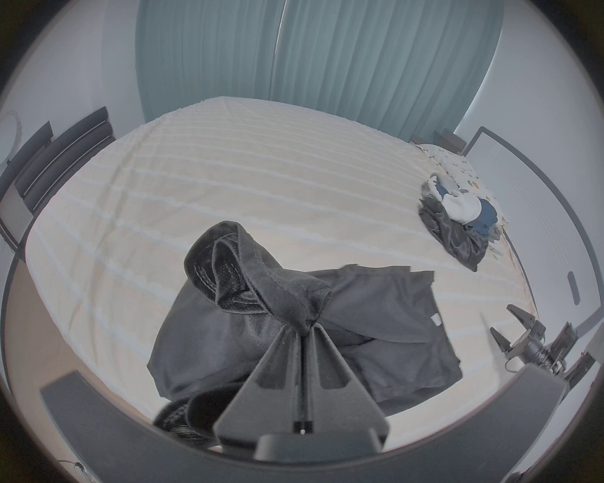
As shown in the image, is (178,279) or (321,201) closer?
(178,279)

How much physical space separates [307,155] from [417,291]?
43.5cm

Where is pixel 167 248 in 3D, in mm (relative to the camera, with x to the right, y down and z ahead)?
(-205, 11, 207)

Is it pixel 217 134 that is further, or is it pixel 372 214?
pixel 217 134

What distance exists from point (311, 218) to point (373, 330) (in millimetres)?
208

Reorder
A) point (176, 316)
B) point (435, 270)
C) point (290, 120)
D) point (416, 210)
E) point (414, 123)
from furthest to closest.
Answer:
1. point (414, 123)
2. point (290, 120)
3. point (416, 210)
4. point (435, 270)
5. point (176, 316)

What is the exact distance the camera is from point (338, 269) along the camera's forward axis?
0.23 m

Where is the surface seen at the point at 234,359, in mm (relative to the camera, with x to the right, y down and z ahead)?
(-66, 116, 133)

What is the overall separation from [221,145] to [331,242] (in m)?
0.42

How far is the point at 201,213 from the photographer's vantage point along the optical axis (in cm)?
25.7

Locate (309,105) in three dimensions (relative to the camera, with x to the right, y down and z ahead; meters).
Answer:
(0.067, -1.168, 1.149)

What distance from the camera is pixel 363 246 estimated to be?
284mm

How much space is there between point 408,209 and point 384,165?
0.790 feet

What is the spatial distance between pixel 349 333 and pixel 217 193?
324mm

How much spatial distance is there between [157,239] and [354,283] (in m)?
0.31

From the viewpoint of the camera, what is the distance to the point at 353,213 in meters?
0.33

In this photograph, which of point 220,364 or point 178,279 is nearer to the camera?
point 220,364

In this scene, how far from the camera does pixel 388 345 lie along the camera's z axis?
17.6cm

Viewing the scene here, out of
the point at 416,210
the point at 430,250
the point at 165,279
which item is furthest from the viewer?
the point at 416,210

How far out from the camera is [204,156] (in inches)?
14.17

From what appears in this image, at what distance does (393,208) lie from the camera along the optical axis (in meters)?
0.38

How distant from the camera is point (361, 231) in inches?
12.00

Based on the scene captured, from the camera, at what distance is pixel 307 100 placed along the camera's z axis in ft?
3.65
